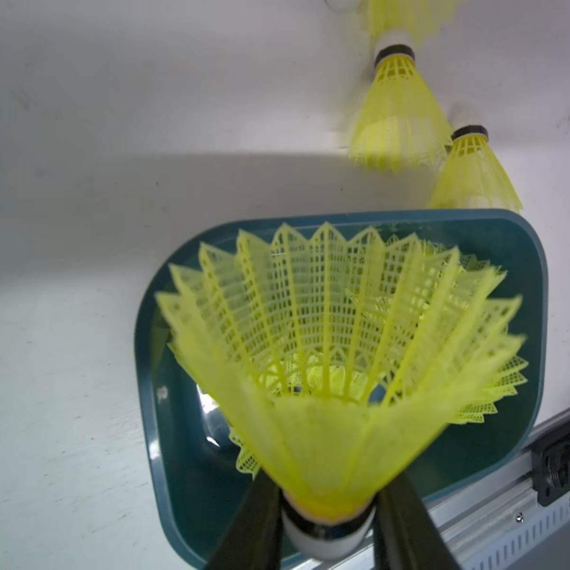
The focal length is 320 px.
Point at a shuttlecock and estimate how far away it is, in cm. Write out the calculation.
Pixel: (402, 131)
Edge pixels: (367, 94), (445, 116)
Apparent size = √((445 - 367)² + (116 - 94)²) = 81 px
Real size ≈ 4.8 cm
Depth = focal length × real size / apparent size = 320 × 4.8 / 81 = 19.0 cm
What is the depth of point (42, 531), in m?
0.18
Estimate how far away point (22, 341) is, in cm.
16.2
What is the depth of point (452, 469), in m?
0.21
